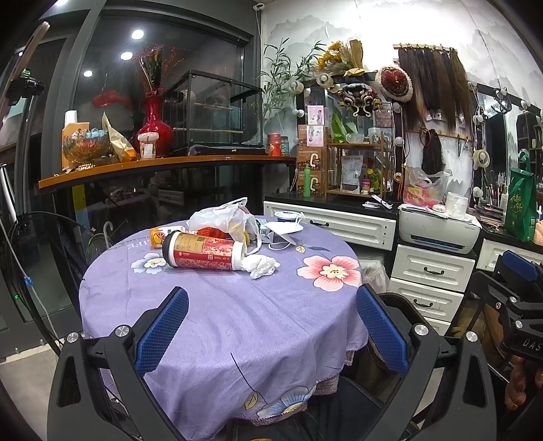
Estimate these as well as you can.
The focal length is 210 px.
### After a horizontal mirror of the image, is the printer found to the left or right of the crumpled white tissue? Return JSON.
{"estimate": "left"}

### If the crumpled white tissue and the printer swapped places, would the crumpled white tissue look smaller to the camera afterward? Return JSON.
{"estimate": "yes"}

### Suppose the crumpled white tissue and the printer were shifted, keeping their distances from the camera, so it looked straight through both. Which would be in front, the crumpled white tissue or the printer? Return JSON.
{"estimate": "the crumpled white tissue"}

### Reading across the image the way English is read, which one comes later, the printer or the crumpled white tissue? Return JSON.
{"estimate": "the printer"}

